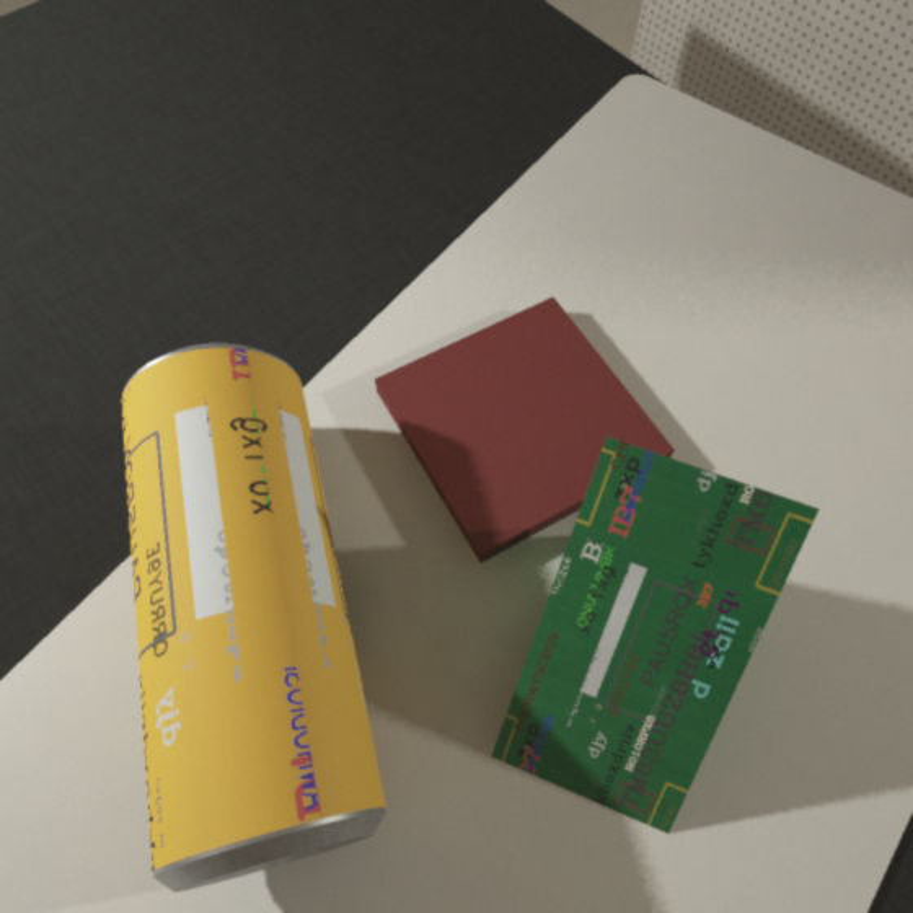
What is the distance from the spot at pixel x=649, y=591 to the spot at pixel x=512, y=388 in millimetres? 93 mm.
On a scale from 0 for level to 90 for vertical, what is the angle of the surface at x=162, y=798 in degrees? 45°.
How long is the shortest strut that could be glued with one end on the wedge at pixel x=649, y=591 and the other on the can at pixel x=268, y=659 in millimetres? 35 mm.
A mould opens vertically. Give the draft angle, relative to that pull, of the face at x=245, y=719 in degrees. 83°.
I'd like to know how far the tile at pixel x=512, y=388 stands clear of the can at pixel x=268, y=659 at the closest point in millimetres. 27 mm.
